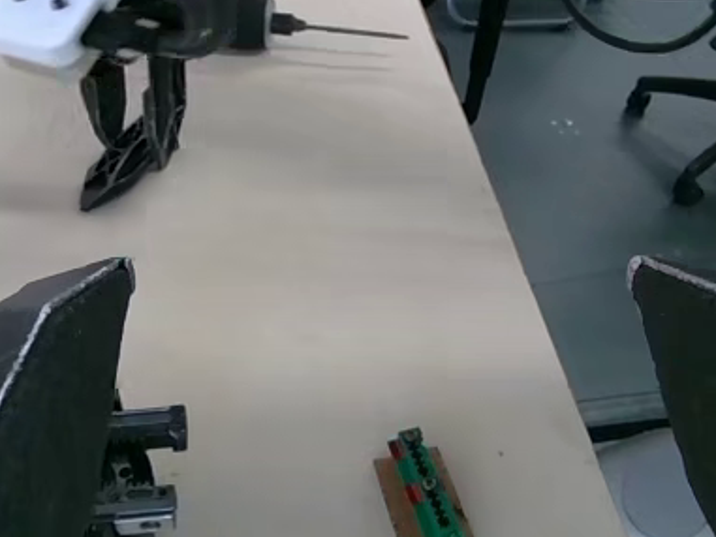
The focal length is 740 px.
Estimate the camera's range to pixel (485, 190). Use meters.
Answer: 0.421 m from the camera.
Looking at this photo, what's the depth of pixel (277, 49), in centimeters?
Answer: 50.5 cm or so.
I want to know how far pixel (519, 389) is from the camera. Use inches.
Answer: I'd estimate 12.9 in.
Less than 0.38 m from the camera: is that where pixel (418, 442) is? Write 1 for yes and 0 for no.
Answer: 1
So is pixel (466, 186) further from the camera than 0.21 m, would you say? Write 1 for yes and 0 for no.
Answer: 1
